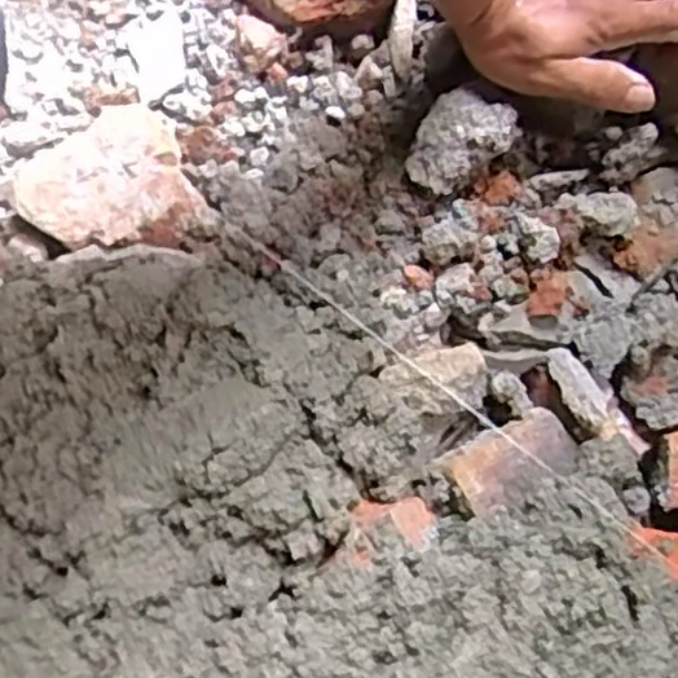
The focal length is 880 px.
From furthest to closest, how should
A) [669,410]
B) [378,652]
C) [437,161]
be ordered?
[437,161], [669,410], [378,652]

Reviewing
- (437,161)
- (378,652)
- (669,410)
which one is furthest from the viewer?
(437,161)

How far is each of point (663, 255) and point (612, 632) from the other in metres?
0.210

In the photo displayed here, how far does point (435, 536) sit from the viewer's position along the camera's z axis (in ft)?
1.424

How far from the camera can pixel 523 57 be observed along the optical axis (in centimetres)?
45.4

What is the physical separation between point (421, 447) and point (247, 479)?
0.318 ft

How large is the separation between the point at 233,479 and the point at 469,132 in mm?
225

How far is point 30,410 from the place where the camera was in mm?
463

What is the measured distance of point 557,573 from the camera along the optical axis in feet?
1.331

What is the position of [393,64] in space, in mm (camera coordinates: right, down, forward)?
(34, -166, 530)

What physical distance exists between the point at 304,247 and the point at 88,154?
134 mm

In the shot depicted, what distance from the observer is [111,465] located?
0.442 m

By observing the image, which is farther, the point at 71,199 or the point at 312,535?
the point at 71,199

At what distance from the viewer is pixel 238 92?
0.540m

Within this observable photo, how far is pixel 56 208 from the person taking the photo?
501 millimetres

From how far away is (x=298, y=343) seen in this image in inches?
18.09

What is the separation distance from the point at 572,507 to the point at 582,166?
20.0cm

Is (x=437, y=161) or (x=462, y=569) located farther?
(x=437, y=161)

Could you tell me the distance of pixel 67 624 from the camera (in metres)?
0.418

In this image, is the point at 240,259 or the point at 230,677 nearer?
the point at 230,677

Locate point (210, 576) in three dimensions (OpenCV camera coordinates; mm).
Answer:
(-62, 115, 433)

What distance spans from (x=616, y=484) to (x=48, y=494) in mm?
285

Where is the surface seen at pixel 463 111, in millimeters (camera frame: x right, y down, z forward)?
(70, -126, 485)
